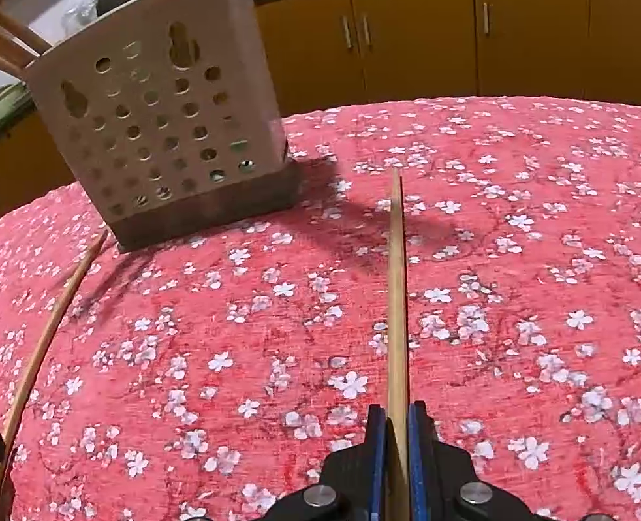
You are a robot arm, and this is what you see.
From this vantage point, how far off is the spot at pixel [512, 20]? Around 1.040 metres.
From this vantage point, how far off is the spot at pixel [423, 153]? Around 0.252 metres.
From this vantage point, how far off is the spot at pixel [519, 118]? Around 0.272 metres.
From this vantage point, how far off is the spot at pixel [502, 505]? Around 0.064 metres.
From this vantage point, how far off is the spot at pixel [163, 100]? Around 0.188 metres.
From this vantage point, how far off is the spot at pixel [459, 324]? Around 0.146 metres.
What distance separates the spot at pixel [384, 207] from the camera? Around 0.215 metres.
